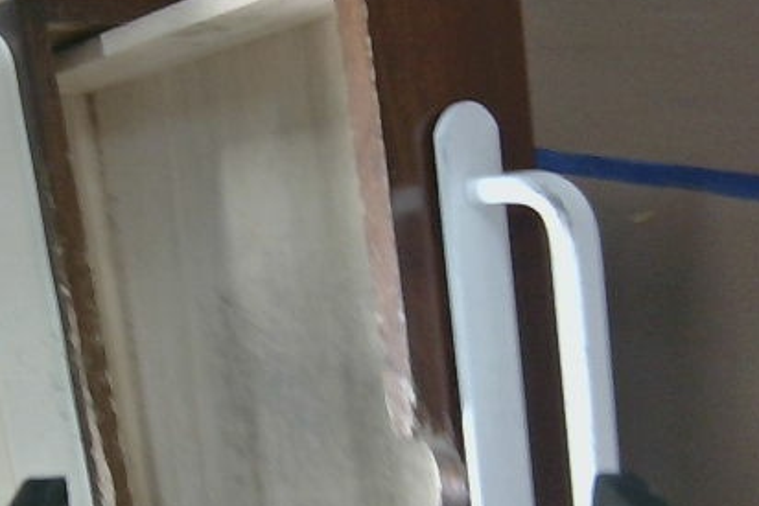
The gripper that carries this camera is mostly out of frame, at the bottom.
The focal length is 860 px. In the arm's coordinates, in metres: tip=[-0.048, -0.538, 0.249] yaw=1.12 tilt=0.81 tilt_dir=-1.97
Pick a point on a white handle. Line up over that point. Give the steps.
White handle: at (478, 190)
Spot straight below the gripper: (585, 364)
Error right in the image ≈ -0.029 m
Error up in the image ≈ 0.043 m
Image right, in the arm's axes = (cos(yaw), sin(yaw)) = (cos(1.12), sin(1.12)) = (0.436, 0.900)
Image up, in the arm's axes = (-sin(yaw), cos(yaw)) = (-0.900, 0.436)
Move = error right * image right + error up * image up = -0.029 * (0.436, 0.900) + 0.043 * (-0.900, 0.436) = (-0.051, -0.007) m
Goal = tip + move = (-0.048, -0.538) + (-0.051, -0.007) = (-0.099, -0.545) m
Distance to move = sqrt((-0.051)^2 + (-0.007)^2) = 0.051 m
Lined up before the move (within 0.02 m)? 0.051 >= 0.02, so no
